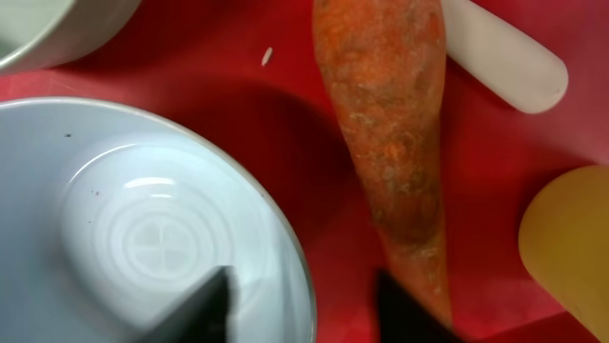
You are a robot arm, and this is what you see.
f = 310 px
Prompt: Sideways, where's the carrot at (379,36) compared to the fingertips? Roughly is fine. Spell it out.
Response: Right: two centimetres.

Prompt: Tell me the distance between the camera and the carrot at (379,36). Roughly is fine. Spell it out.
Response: Eight centimetres.

